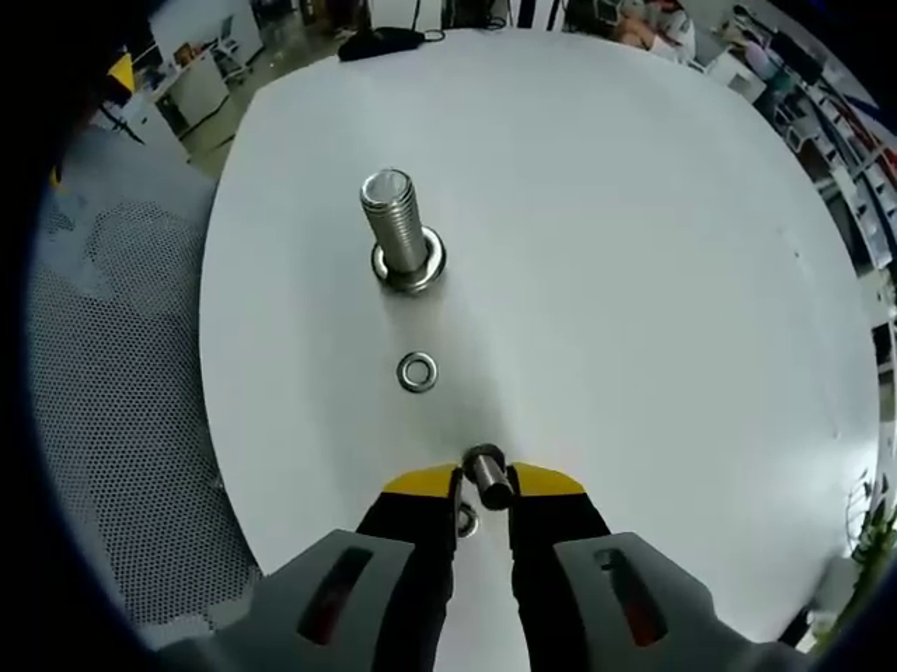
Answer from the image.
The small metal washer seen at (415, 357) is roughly 20 mm across.
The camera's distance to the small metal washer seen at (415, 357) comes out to 146 mm.
